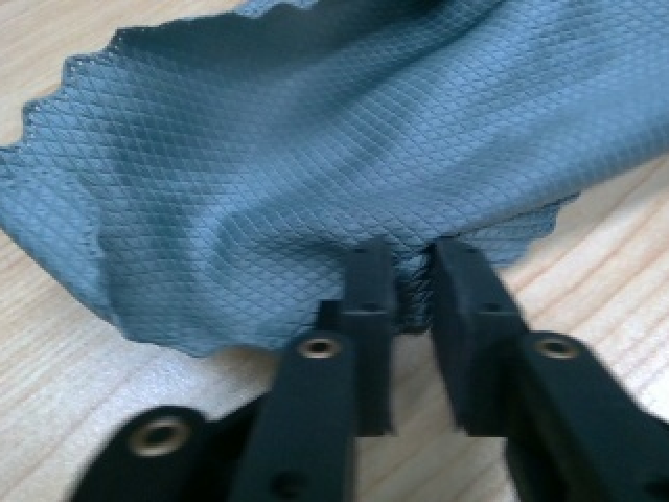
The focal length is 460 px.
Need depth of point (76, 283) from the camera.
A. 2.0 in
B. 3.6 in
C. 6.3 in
B

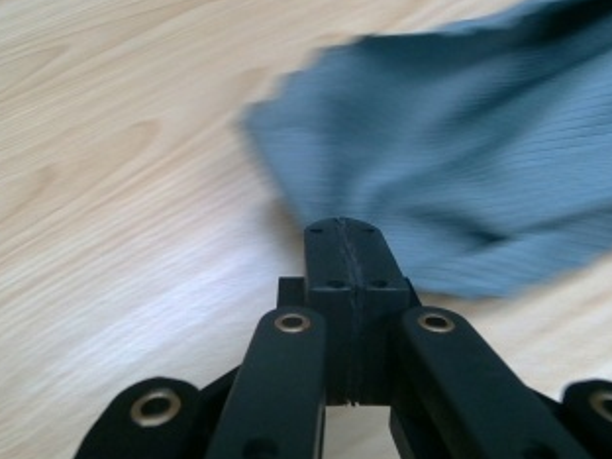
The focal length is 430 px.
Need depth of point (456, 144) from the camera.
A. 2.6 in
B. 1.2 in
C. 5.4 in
C

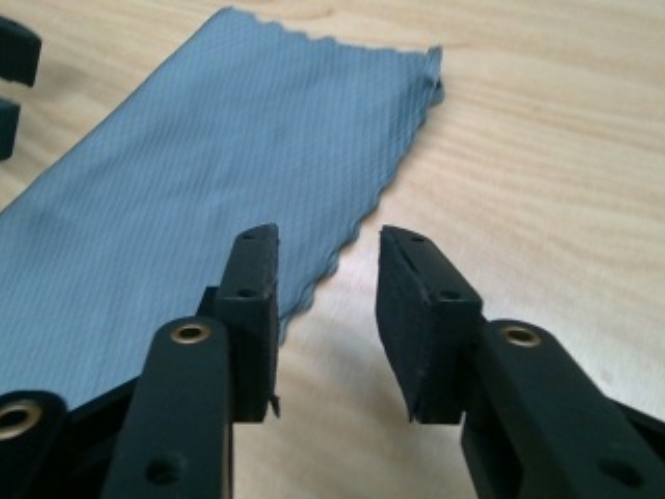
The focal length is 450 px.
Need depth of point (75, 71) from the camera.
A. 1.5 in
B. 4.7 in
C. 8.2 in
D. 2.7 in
C

